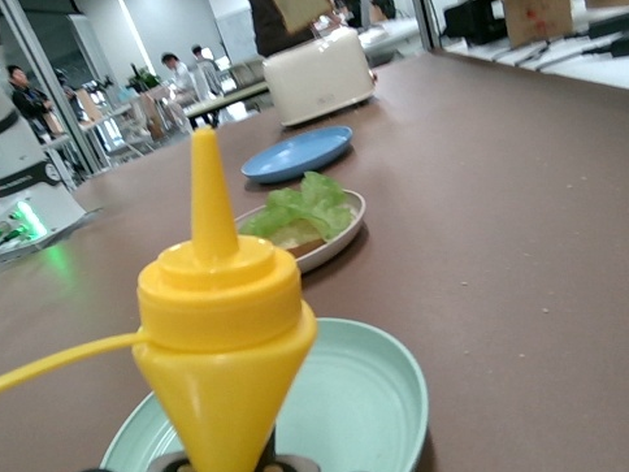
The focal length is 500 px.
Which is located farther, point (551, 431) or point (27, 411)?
point (27, 411)

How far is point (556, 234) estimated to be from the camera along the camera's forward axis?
0.42 m

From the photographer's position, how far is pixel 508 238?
1.425 ft

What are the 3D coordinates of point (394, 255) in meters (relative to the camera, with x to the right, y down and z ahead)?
(0.073, 0.018, 0.471)

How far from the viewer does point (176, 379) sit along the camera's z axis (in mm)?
105

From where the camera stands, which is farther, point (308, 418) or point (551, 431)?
point (308, 418)

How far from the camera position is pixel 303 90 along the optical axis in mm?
1168

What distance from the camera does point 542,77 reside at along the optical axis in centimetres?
87.7

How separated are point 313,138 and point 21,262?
0.60m

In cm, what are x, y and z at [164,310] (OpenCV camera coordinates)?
(-3.2, 1.6, 10.6)

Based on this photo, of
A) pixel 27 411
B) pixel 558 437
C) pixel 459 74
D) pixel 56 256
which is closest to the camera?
pixel 558 437

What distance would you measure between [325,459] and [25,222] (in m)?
0.94

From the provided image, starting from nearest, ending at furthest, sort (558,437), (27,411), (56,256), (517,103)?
(558,437), (27,411), (517,103), (56,256)

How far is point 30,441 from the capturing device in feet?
1.25

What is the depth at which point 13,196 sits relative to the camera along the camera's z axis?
3.226ft

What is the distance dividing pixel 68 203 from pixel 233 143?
0.43 metres

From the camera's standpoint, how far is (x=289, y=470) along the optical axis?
117mm

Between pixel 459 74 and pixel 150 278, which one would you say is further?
pixel 459 74

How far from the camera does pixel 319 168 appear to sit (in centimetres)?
81.7

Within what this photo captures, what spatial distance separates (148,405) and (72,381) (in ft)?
0.52

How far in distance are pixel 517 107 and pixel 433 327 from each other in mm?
528

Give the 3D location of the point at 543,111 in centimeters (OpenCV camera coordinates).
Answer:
(31.1, -17.0, 71.1)

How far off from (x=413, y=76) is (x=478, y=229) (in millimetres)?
928
